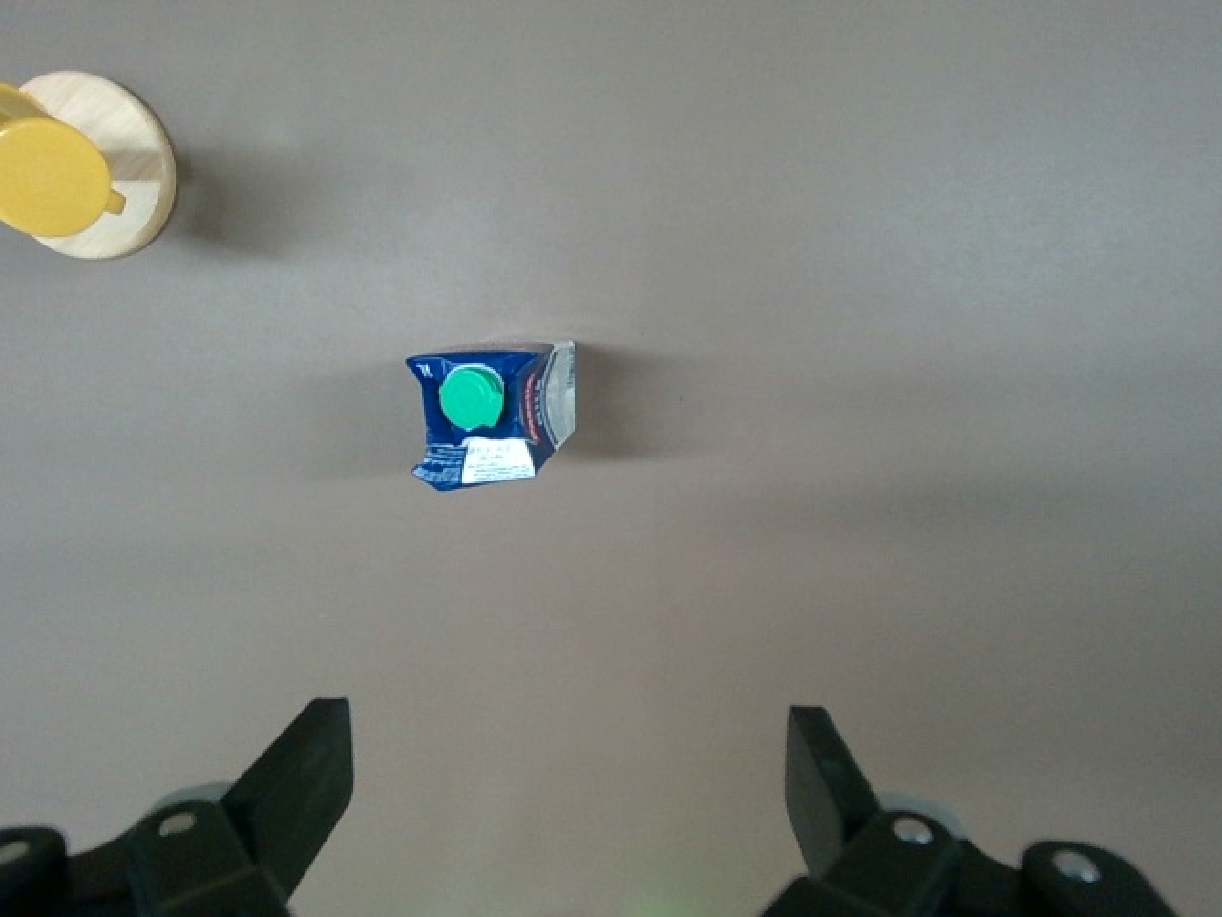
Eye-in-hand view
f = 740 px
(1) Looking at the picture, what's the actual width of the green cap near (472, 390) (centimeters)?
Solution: 3.4 centimeters
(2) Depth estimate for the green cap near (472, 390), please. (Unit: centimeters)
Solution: 37.9 centimeters
